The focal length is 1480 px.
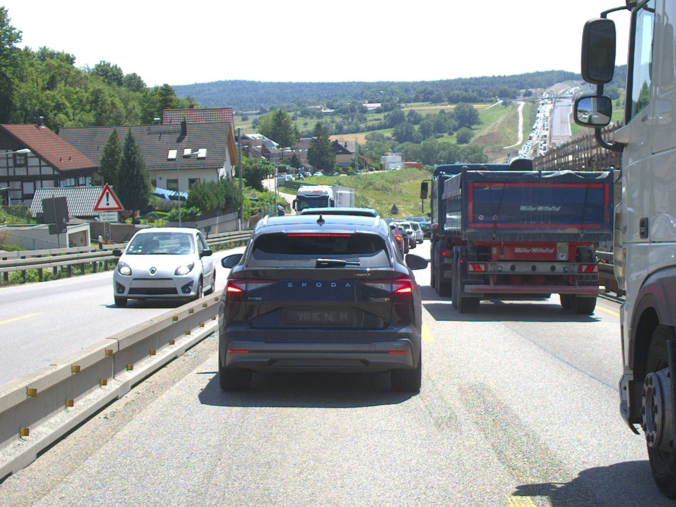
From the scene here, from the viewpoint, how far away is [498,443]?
1037cm

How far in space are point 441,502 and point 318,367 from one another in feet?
14.0

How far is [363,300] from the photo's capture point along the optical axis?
1223 centimetres

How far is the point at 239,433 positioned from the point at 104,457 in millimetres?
1429

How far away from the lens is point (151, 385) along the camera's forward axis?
14189 millimetres

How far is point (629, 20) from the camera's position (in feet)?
28.7

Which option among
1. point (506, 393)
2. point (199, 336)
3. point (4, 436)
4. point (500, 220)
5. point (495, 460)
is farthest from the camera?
point (500, 220)

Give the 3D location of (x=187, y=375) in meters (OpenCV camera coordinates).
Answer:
(-1.53, 1.22, 15.02)

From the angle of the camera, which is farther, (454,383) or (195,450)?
(454,383)

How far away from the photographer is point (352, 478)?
890 cm

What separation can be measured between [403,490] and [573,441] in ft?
8.21

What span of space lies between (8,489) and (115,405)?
3627mm

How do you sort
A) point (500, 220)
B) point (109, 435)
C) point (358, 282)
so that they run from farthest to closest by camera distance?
1. point (500, 220)
2. point (358, 282)
3. point (109, 435)

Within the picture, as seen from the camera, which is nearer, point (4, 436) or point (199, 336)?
point (4, 436)

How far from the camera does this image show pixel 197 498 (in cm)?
819

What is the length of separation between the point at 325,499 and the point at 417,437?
242 cm

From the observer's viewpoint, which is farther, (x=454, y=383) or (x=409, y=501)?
(x=454, y=383)

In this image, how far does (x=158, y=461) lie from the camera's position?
9.56 metres

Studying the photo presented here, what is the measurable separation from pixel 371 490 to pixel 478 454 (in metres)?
1.52

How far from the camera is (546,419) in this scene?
11.7m

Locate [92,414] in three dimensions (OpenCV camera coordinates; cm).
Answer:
(-184, 120, 1109)

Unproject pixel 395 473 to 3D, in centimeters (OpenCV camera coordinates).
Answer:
(36, 135, 915)

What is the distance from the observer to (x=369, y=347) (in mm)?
12271
